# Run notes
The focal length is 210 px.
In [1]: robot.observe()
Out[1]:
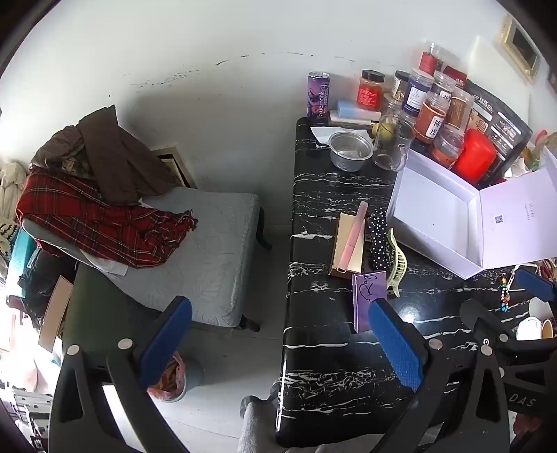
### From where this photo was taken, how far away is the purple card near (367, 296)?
28.0 centimetres

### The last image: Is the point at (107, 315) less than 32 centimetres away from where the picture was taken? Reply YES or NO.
NO

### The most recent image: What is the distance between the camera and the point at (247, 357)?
92.6 centimetres

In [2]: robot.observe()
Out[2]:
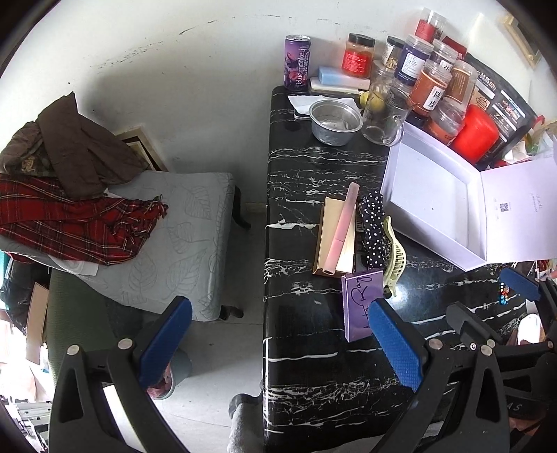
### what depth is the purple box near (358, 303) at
23.4 centimetres

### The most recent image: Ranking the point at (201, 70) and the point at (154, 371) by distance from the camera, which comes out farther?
The point at (201, 70)

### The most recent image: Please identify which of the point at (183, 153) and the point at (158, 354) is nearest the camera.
The point at (158, 354)

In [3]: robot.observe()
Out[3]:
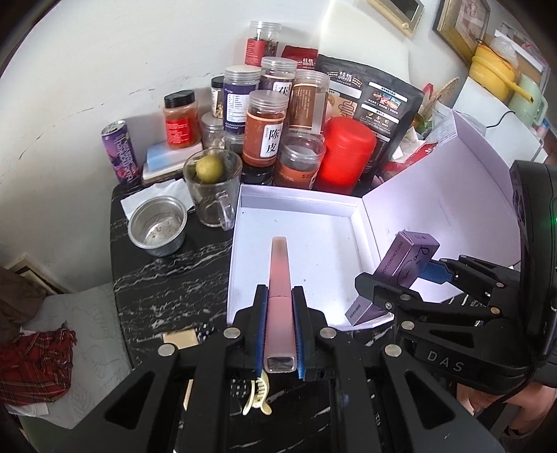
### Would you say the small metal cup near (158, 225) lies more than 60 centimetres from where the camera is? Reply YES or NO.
NO

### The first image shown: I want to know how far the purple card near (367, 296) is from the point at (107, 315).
87.9 centimetres

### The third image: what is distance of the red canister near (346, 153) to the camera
34.5 centimetres

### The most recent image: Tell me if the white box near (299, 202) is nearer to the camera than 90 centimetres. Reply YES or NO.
YES

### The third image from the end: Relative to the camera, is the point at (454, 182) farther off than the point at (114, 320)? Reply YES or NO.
NO

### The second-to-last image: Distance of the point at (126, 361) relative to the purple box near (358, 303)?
23.9 centimetres

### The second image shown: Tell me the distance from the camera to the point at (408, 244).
29.8 centimetres

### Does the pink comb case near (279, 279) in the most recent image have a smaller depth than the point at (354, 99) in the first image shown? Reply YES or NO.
YES

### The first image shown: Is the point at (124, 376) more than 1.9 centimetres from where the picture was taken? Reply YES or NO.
YES

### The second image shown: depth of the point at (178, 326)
9.2 centimetres

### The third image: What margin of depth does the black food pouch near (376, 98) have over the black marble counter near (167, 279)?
4.6 centimetres

